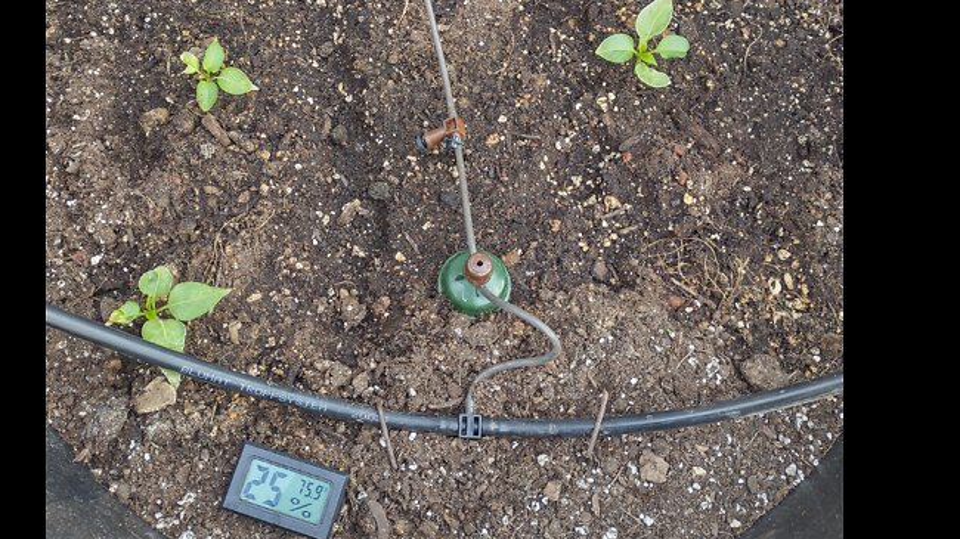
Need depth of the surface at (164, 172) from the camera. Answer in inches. Looks like 21.7 in.
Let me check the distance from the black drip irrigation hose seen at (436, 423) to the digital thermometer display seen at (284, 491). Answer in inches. Somewhere around 2.9 in.
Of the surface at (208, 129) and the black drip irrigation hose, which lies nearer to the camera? The black drip irrigation hose is nearer.
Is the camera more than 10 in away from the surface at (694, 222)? yes
